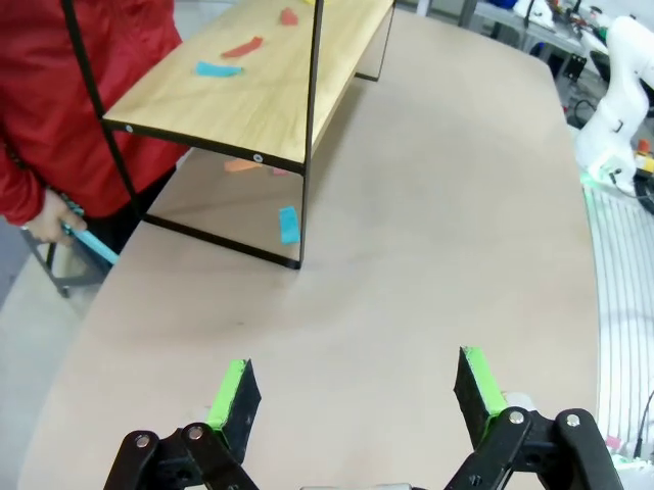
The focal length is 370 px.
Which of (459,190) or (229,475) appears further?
(459,190)

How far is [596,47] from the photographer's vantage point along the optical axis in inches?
53.22

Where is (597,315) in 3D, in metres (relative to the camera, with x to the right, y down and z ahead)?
(0.352, 0.075, 0.408)

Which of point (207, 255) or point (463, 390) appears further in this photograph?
point (207, 255)

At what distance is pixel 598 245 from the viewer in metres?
0.663

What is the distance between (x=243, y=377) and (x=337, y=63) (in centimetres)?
31.9

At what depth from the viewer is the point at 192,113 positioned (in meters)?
0.279

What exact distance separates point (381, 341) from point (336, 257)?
0.347ft

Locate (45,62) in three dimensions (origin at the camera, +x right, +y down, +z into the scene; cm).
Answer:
(-36.9, -25.1, 31.4)

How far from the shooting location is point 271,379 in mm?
336

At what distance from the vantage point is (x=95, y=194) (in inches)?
20.06

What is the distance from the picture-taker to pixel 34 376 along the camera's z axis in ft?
3.426

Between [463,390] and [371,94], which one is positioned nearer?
[463,390]

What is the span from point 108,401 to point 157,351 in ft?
0.248

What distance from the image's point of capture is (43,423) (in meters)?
0.272

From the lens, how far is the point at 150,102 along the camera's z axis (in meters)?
0.285

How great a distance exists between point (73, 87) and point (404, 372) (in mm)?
541
